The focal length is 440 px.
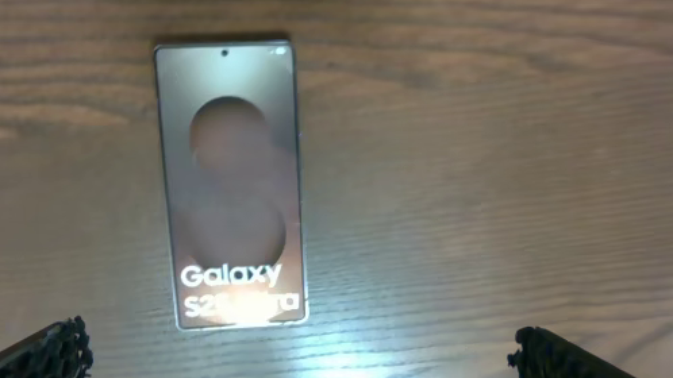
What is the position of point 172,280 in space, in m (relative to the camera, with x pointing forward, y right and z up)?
(0.253, -0.097, -0.054)

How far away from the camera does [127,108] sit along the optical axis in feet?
0.779

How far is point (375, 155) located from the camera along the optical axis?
26.6 centimetres

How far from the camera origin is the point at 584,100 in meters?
0.286

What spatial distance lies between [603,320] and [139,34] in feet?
1.143

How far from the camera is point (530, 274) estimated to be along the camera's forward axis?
295mm

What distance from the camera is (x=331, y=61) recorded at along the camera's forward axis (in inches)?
10.03

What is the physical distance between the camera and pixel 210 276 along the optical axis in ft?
0.818

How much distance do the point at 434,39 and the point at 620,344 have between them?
0.815 feet

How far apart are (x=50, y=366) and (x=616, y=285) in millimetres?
338

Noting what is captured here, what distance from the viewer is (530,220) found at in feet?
0.952

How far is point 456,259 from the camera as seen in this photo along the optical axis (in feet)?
0.933

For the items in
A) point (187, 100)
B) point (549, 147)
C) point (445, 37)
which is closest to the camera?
point (187, 100)

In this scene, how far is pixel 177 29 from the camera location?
0.237 m

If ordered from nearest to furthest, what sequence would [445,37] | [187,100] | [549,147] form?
1. [187,100]
2. [445,37]
3. [549,147]

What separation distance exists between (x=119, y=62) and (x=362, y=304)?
20.0 cm

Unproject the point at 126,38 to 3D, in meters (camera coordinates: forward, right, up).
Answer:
(0.233, -0.114, 0.082)

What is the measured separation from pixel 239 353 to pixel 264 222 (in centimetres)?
8.5

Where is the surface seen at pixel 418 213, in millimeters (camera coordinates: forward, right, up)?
(276, 50, -16)

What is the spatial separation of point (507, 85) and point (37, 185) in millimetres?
281

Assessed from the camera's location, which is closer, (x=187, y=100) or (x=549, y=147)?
(x=187, y=100)

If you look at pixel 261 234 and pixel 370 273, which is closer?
pixel 261 234
